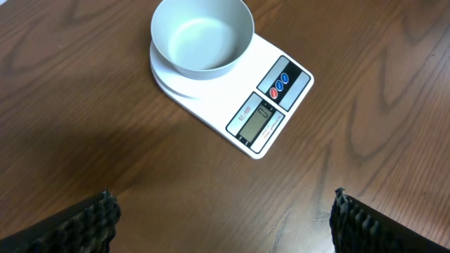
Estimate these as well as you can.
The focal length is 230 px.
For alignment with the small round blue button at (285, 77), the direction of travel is right.
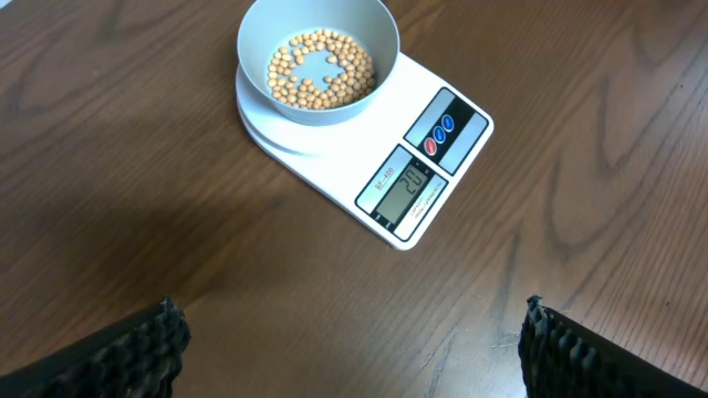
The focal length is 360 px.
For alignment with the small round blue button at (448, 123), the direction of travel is right.
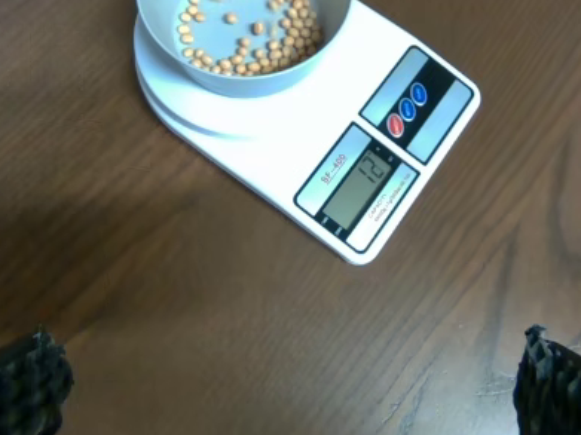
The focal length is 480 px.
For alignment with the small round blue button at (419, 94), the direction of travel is right.
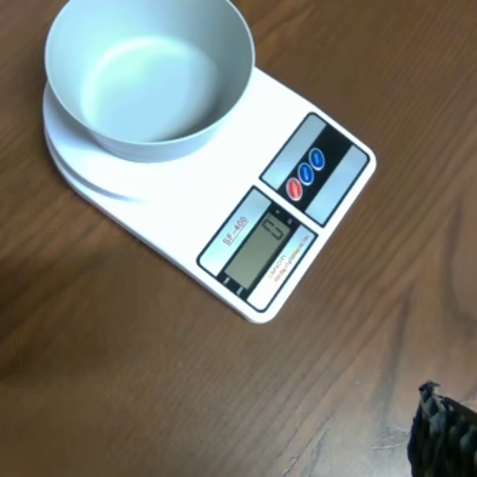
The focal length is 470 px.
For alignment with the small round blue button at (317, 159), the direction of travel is right.
